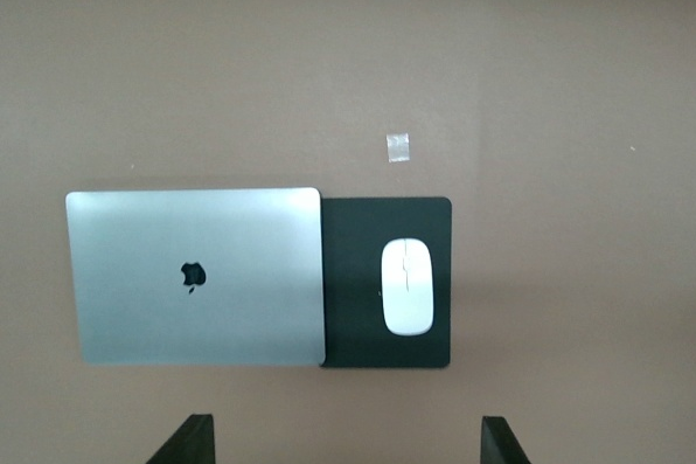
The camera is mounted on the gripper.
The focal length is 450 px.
Depth aside, aligning with the closed silver laptop near (193,276) needs a move of 209mm to the left and 4mm up.
From the end effector fingertips to the white mouse near (408,286) it is 375mm.
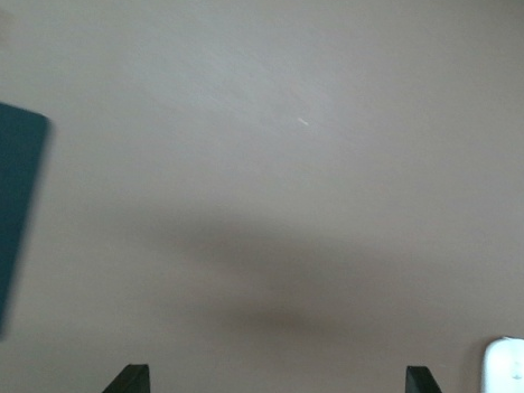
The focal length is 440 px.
Depth aside, aligning with the mouse near (514,387) needs a move of 213mm to the right and 131mm down.
